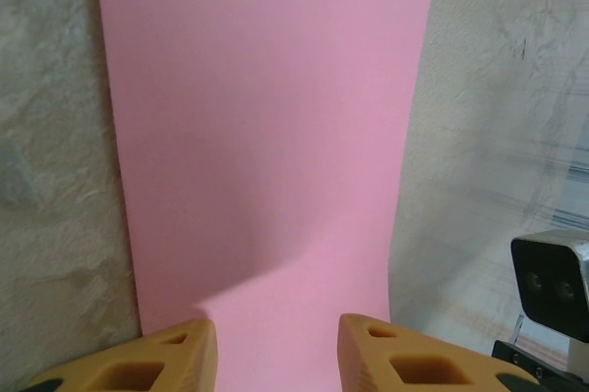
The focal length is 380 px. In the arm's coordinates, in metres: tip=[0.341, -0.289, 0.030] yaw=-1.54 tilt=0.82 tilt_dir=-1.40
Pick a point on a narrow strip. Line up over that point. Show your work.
Narrow strip: pixel (265, 137)
Going straight down, the gripper lands at: (241, 310)
Gap right in the picture ≈ 0.007 m
Gap up in the picture ≈ 0.045 m
Picture right, in the arm's axes = (cos(yaw), sin(yaw)) = (cos(-1.54), sin(-1.54)) = (0.031, -1.000)
Picture up, in the arm's axes = (-sin(yaw), cos(yaw)) = (1.000, 0.031)
Move = gap right × picture right + gap up × picture up = 0.007 × (0.031, -1.000) + 0.045 × (1.000, 0.031) = (0.045, -0.006) m
Goal = tip + move = (0.341, -0.289) + (0.045, -0.006) = (0.386, -0.295) m
Distance to move = √(0.045² + (-0.006)²) = 0.045 m
Already lined up (within 0.02 m)? 0.045 ≥ 0.02, so no
